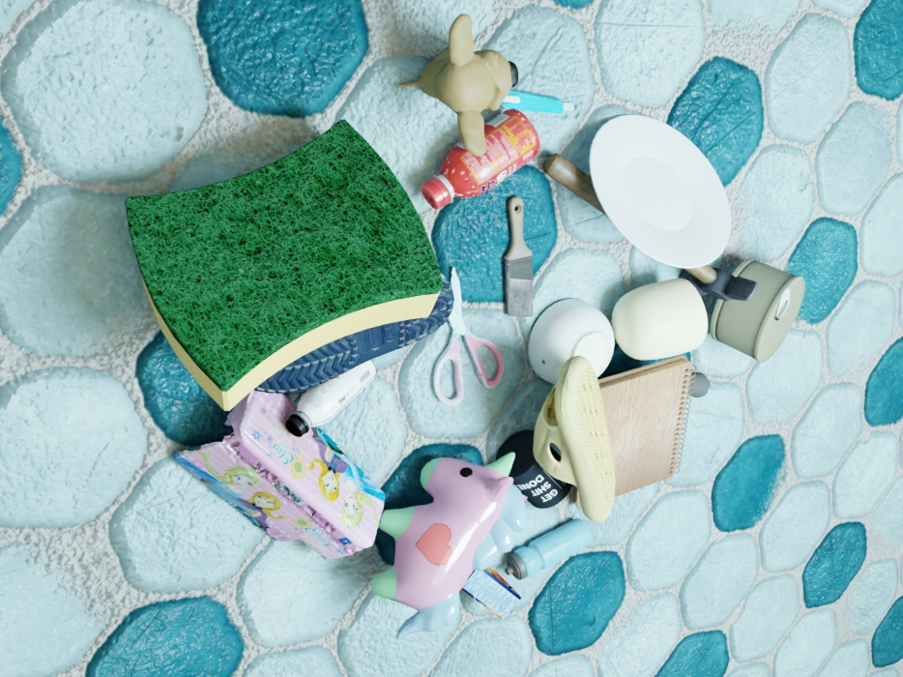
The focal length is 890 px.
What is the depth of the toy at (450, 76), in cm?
90.4
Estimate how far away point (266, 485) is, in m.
0.938
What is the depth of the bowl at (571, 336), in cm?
111.4
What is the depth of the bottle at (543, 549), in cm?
120.6
